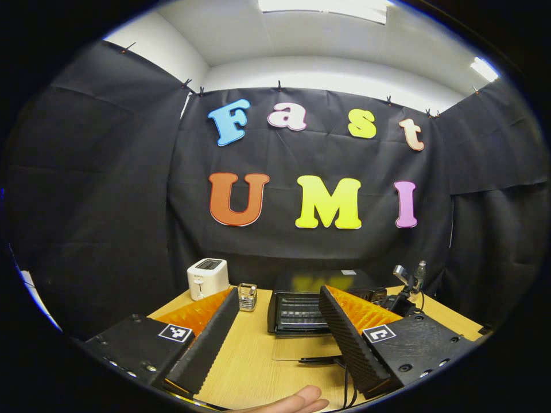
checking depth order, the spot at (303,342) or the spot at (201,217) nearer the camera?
Closer: the spot at (303,342)
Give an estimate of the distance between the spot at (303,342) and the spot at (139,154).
Estimated: 112.0 centimeters.
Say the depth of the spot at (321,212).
The depth is 94.7 centimeters.
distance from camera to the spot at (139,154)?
About 69.6 centimeters.
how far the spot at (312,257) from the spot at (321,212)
Straight line: 27.5 centimeters.
